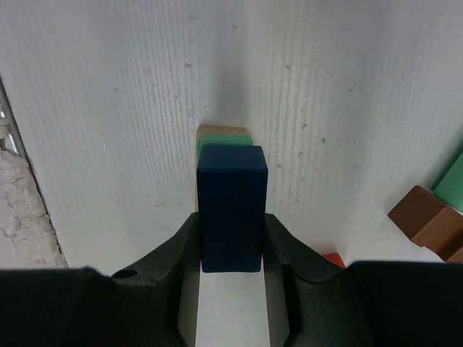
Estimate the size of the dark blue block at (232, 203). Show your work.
True size: about 6.4 cm
Edges: (232, 145), (232, 271)
Apparent size = 271 - 145 = 126 px
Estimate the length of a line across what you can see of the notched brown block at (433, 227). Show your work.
True size: about 2.9 cm
Edges: (420, 245), (449, 206)
Apparent size = sqrt((449 - 420)^2 + (245 - 206)^2) = 49 px
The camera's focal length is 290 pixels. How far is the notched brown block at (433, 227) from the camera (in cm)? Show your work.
Depth = focal length * true size / apparent size = 290 * 2.9 / 49 = 17.2 cm
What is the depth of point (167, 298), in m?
0.069
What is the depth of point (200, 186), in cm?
12.5
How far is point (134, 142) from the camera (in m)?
0.176
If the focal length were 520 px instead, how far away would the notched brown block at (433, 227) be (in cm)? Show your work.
Depth = focal length * true size / apparent size = 520 * 2.9 / 49 = 30.8 cm
